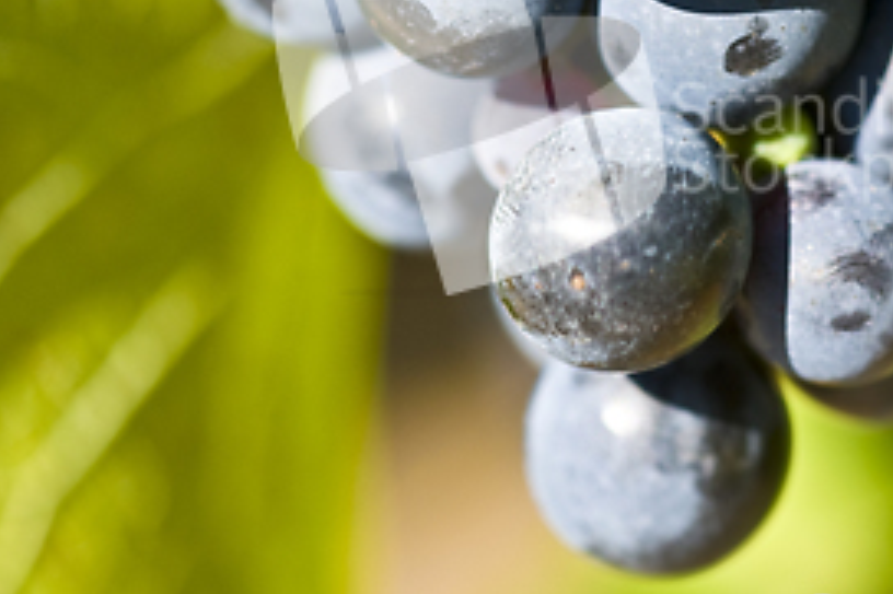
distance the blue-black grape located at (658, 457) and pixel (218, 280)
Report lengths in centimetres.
4.4 centimetres
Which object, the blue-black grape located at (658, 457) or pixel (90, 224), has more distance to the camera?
pixel (90, 224)
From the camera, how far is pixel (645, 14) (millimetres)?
86 millimetres
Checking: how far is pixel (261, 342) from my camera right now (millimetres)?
129 millimetres
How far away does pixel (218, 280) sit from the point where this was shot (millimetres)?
126 millimetres
